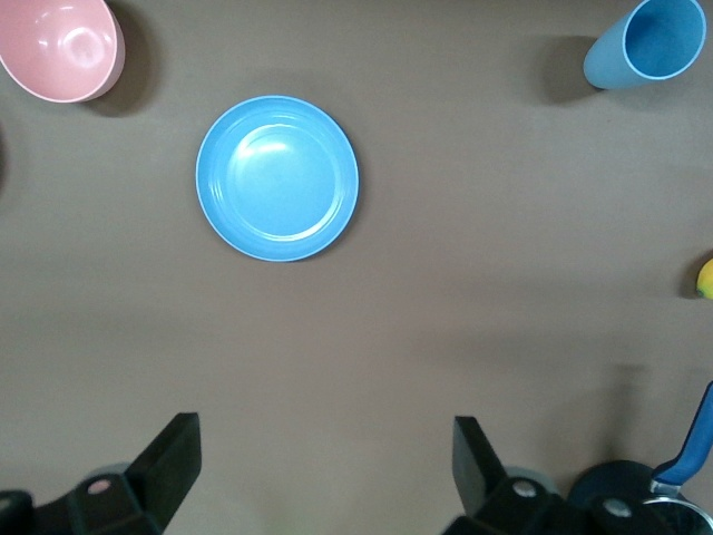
How much is the distance from the spot at pixel (7, 204) to the blue plate at pixel (277, 180)?
36.1 centimeters
So how far away from us is the spot at pixel (68, 359) in this picture?
60.2 centimeters
Find the real distance, not the image one, between the spot at pixel (344, 187) and the spot at pixel (76, 188).
35.0 centimeters
